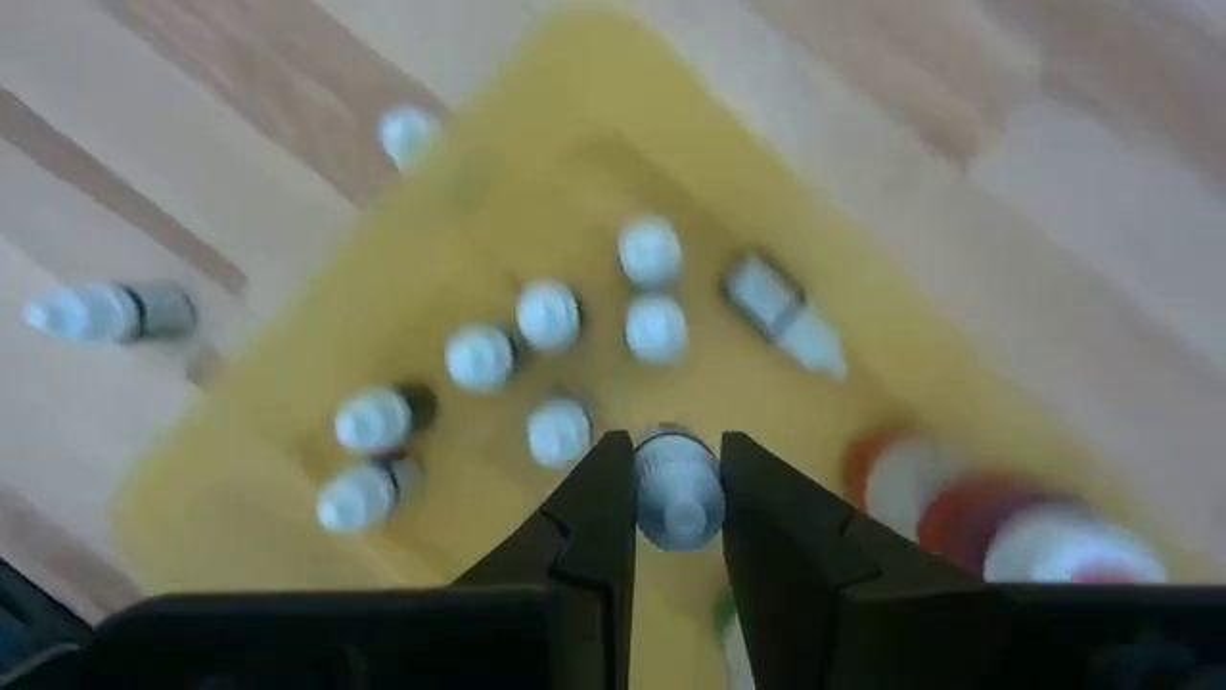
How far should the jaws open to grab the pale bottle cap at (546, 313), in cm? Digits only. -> 1.8
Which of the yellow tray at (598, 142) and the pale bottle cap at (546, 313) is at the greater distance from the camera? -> yellow tray
